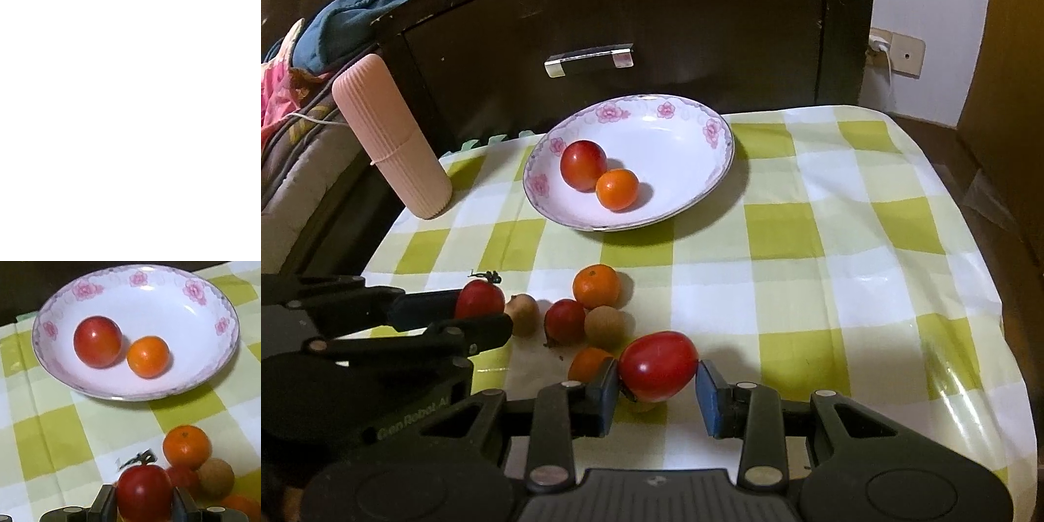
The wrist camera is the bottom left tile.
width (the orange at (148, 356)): 36 mm
